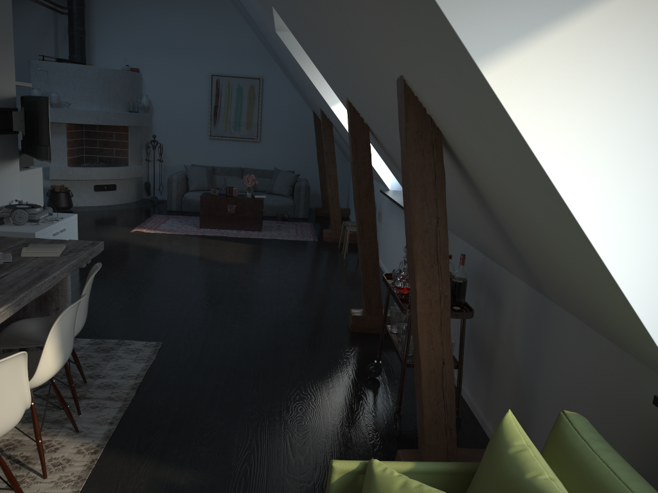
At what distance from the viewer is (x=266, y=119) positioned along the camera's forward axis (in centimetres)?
1078

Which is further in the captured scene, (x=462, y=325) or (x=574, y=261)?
(x=462, y=325)

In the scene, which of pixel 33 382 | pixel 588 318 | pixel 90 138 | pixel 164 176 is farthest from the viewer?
pixel 164 176

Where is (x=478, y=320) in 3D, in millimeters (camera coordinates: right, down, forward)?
(916, 455, 3494)

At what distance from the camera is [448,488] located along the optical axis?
1.87 metres

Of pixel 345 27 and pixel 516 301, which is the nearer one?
pixel 345 27

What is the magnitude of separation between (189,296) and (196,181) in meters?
5.02

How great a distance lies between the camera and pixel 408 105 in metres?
2.25

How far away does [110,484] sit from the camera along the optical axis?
2.58 meters

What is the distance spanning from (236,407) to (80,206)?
747 cm

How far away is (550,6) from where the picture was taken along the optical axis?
1.43 metres

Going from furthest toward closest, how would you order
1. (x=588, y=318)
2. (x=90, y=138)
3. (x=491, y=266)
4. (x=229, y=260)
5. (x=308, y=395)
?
(x=90, y=138) > (x=229, y=260) > (x=308, y=395) > (x=491, y=266) > (x=588, y=318)

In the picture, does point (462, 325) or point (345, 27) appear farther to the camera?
point (462, 325)

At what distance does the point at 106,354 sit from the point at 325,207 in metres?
6.73

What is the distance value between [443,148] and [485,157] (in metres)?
0.52

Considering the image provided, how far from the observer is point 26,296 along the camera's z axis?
8.86 ft

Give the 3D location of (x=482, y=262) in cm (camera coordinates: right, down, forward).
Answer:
(94, 10, 347)

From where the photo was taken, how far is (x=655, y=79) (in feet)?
4.88

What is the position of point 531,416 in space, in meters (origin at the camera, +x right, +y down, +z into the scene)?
(0.96, 0.81, 2.72)

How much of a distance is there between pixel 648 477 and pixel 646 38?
4.48 ft

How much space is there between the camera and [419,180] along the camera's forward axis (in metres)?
2.32

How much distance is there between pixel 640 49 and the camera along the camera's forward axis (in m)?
1.47

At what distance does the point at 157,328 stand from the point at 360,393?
5.82 feet
